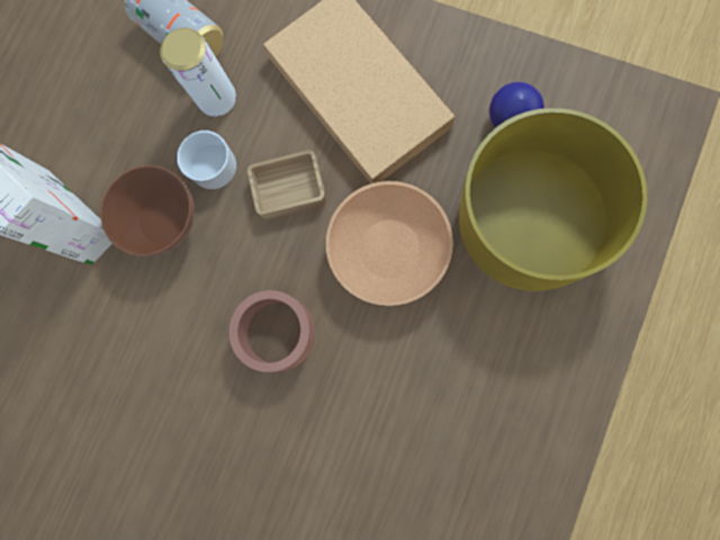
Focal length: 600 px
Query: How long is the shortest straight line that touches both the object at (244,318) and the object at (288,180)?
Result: 10.0 centimetres.
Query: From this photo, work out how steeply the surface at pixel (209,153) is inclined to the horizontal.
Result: 0 deg.
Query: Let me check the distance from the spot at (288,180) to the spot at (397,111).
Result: 16.5 centimetres.
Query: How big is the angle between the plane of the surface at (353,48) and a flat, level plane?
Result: 0 deg.
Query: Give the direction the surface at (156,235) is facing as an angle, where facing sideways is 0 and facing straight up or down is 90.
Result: 89 deg.
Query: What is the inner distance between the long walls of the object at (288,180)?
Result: 5.9 centimetres.
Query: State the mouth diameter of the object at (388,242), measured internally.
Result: 14.4 centimetres.
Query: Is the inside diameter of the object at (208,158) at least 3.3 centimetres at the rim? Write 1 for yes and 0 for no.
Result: 1
